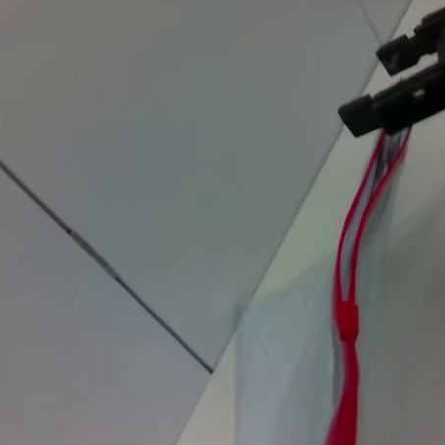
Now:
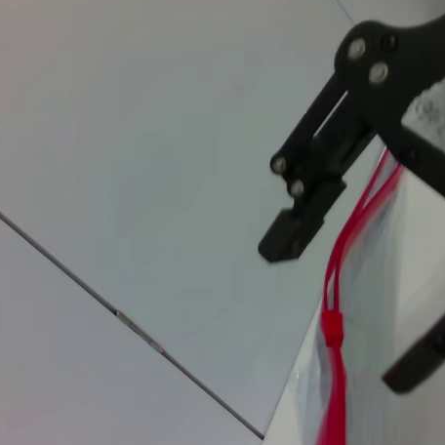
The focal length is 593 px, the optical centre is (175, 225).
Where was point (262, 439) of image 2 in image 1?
[210, 373]
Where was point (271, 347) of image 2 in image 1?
[228, 284]
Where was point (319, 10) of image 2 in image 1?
out of view
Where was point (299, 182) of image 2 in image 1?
moved
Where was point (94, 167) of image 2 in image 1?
[56, 76]
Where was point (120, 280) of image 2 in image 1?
[77, 199]
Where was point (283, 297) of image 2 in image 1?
[244, 235]
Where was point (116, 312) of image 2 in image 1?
[70, 231]
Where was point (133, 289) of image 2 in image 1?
[89, 209]
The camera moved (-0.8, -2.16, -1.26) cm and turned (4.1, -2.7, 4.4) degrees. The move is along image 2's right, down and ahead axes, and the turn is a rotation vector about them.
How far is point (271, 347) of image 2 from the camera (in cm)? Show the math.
Match in image 1: (228, 284)
Lens distortion: small
Without the rotation = (228, 284) rotated by (-4.1, 2.7, -4.4) degrees = (263, 322)
Parallax in y = 322 - 347 = -25 px
Pixels from centre = 322 - 225 = 97 px
Depth = (focal length * move down - pixels from centre * move ahead) / parallax = (593 * (-2.16) - 97 * (-1.26)) / (-25) = (-1280.88 - (-122.22)) / (-25) = -1158.66 / (-25) = 46.3 cm
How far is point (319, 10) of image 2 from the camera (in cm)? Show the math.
Match in image 1: out of view, so can't triangulate
Estimated depth ~ 55.0 cm
